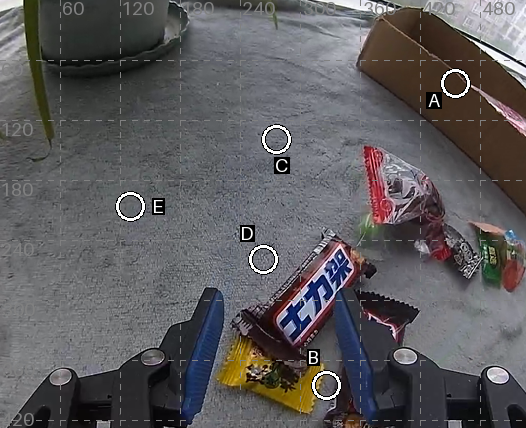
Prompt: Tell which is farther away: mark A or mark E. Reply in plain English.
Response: Of the two, mark A and mark E, the farther is mark A.

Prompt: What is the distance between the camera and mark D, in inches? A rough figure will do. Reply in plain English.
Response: The image puts mark D at a depth of 7 inches.

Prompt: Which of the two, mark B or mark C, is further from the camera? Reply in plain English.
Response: Out of mark B and mark C, the one further from the camera is mark C.

